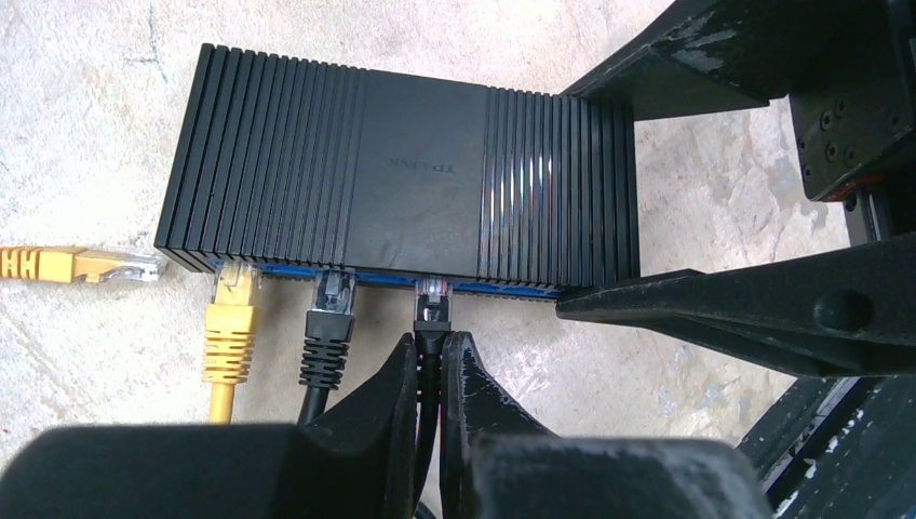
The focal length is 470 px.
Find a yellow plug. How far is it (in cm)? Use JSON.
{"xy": [230, 310], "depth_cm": 12.9}
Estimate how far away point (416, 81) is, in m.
0.148
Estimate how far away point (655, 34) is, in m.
0.135
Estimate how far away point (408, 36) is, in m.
0.189
